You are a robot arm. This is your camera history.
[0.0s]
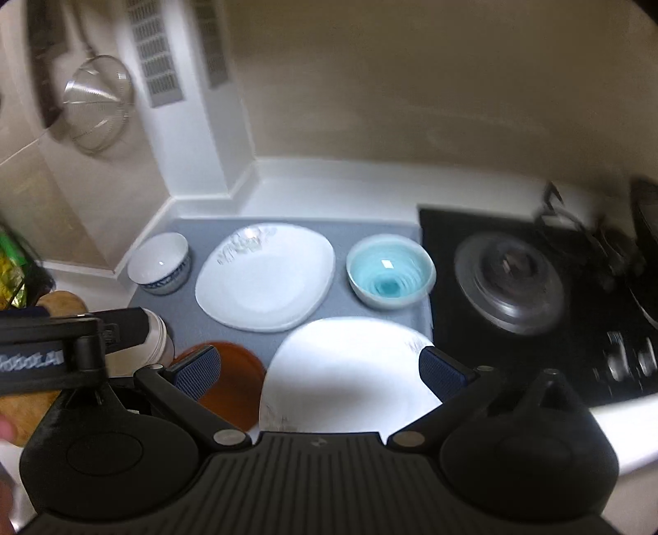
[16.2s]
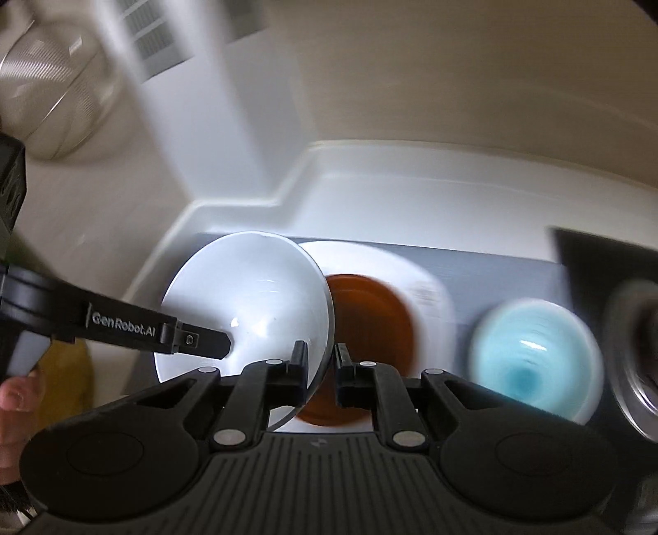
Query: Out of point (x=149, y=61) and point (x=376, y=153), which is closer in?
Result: Point (x=149, y=61)
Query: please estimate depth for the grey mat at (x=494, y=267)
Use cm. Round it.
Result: Around 30 centimetres
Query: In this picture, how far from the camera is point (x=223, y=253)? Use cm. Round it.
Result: Around 17 centimetres
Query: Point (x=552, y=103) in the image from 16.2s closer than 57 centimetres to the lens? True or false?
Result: True
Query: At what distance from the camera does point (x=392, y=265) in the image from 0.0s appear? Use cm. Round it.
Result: Around 46 centimetres
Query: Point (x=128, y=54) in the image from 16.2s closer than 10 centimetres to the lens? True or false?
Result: False
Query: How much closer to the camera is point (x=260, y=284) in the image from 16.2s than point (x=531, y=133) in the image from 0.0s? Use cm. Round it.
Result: 30 centimetres
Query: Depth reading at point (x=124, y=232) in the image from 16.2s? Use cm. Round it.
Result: Around 33 centimetres
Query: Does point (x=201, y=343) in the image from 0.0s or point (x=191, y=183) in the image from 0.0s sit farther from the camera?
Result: Point (x=191, y=183) in the image from 0.0s
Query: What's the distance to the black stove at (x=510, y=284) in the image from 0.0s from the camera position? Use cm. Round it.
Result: Around 39 centimetres
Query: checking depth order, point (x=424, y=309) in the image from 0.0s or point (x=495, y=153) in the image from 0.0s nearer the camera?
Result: Point (x=424, y=309) in the image from 0.0s
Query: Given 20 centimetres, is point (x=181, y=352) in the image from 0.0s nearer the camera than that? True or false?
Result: False
